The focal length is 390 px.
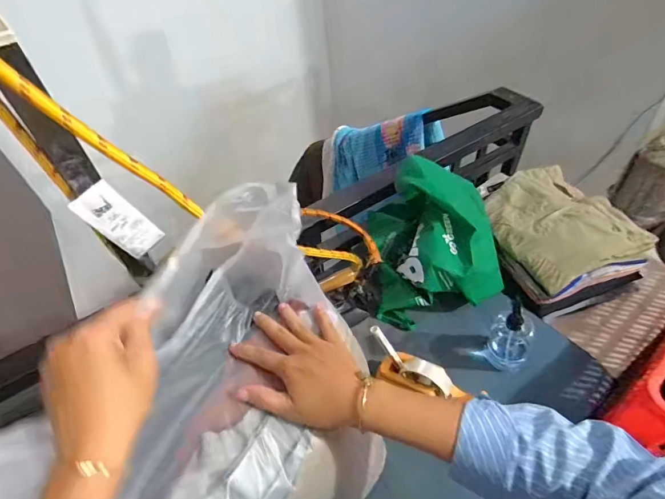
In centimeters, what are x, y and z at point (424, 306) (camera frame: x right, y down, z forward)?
(19.4, 12.0, 81.5)

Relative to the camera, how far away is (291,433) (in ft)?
1.247

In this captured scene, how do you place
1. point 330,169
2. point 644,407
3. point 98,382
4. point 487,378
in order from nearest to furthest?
point 98,382, point 644,407, point 487,378, point 330,169

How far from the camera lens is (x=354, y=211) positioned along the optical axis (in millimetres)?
1020

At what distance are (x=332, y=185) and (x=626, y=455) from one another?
2064mm

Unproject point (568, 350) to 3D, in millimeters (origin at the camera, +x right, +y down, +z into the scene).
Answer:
(441, 188, 727)

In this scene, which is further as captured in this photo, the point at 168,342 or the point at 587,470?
the point at 168,342

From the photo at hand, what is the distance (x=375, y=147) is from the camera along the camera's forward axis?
190.7 centimetres

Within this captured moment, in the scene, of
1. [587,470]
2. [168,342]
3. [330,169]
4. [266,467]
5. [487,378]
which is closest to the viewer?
[587,470]

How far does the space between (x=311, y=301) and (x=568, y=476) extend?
0.291m

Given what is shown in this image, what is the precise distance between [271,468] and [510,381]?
567 mm

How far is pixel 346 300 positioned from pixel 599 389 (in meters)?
0.500

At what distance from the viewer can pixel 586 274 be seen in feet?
2.644

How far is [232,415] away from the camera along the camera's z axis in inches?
14.93

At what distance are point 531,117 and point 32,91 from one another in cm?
120.5

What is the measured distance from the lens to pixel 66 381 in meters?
0.250

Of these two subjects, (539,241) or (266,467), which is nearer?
(266,467)

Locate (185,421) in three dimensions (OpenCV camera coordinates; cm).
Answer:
(-13.4, 15.7, 35.5)

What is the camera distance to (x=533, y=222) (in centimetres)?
86.3

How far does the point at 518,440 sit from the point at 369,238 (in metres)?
0.555

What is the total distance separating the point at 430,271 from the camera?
76.5cm

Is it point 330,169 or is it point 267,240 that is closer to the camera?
point 267,240

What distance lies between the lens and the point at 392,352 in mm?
687
